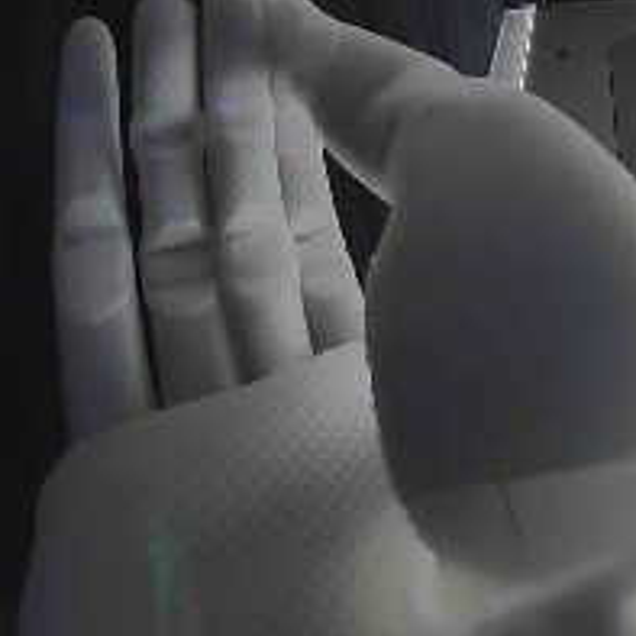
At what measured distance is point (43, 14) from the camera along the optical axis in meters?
0.443

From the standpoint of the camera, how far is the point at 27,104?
1.516 feet

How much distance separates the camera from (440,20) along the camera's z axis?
1.570 metres

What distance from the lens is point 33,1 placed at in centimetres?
42.7

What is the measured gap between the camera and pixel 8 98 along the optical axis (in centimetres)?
44.0
